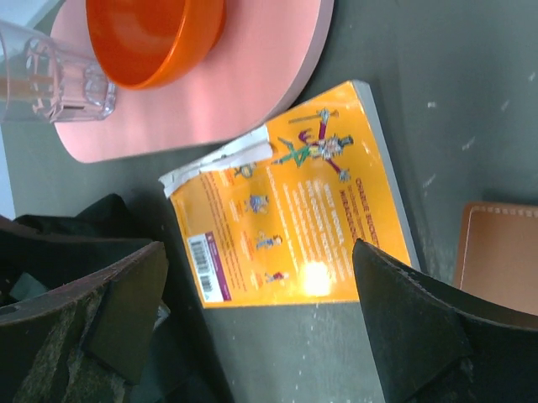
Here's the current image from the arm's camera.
**Question:** More than 24 centimetres wide: is that true of the book at pixel (x=273, y=209)? Format: JSON
**Answer:** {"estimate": false}

**Question:** In this picture, how far from the camera is the book at pixel (x=273, y=209), in centimeters? Format: JSON
**Answer:** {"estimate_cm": 23.7}

**Question:** What's the length of the vector from the book at pixel (x=273, y=209) to the brown wallet at pixel (x=498, y=251), in centimeters? Format: JSON
**Answer:** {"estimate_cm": 13.5}

**Question:** Depth estimate for the brown wallet, please. Report lengths in centimeters. Format: JSON
**Answer:** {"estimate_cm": 15.8}

